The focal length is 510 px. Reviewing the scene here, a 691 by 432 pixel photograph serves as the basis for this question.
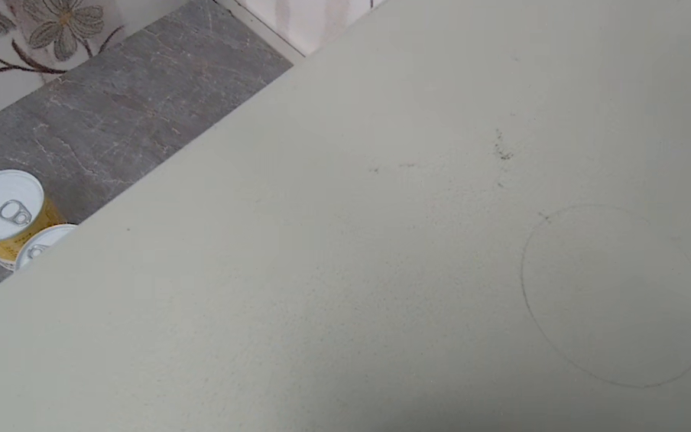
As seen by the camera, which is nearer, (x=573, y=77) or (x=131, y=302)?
(x=131, y=302)

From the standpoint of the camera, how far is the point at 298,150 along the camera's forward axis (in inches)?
7.40

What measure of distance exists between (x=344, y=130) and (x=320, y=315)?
0.069 meters

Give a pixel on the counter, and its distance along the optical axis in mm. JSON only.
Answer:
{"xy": [309, 247], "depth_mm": 169}

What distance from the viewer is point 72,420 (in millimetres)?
138

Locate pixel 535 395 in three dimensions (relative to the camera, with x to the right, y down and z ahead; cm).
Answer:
(5.6, 4.9, 14.8)

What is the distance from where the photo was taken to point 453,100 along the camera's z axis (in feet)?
0.669

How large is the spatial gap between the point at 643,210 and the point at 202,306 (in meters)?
0.152

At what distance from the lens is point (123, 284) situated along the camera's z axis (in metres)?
0.158

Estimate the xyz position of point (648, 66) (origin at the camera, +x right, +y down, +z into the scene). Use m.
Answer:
(0.126, -0.057, 0.219)

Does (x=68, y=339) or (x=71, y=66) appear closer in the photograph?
(x=68, y=339)

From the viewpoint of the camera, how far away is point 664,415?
0.484 ft

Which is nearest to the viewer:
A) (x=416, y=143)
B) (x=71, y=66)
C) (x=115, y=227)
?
(x=115, y=227)

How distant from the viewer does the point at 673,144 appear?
0.650ft

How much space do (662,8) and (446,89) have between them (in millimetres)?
114

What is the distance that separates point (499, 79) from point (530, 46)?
0.080 feet

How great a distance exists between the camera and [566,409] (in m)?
0.147

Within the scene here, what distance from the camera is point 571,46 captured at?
0.223m
